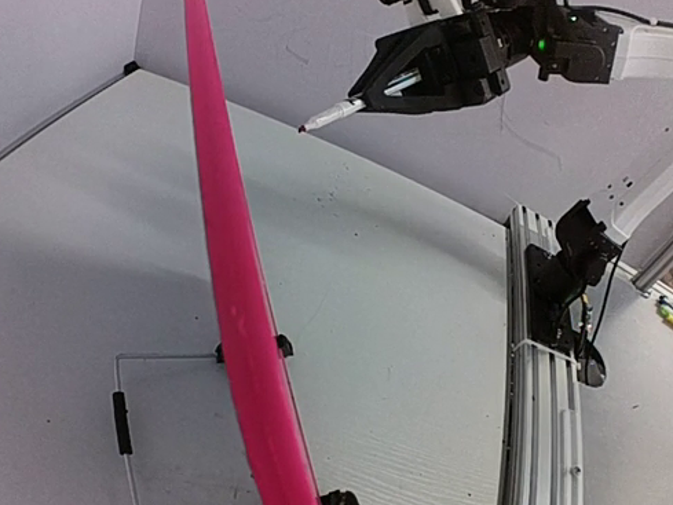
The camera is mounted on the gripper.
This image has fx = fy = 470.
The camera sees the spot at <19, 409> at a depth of 12.6 inches.
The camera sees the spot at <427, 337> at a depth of 21.0 inches.
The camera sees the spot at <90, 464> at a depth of 12.5 inches.
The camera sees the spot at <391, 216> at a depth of 26.5 inches.
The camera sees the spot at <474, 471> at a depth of 16.8 inches.
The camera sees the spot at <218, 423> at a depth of 15.1 inches.
